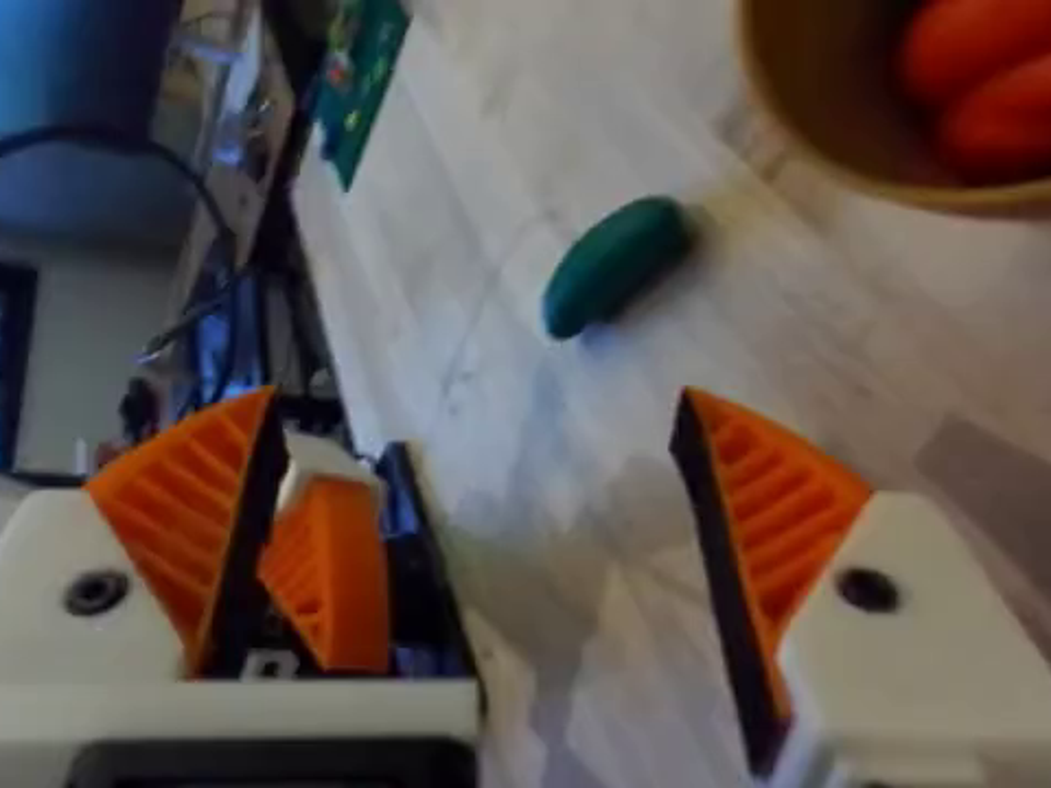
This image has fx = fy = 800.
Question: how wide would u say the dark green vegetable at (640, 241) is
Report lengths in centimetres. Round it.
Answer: 4 cm

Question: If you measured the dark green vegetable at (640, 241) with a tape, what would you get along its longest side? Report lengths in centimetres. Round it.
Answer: 8 cm

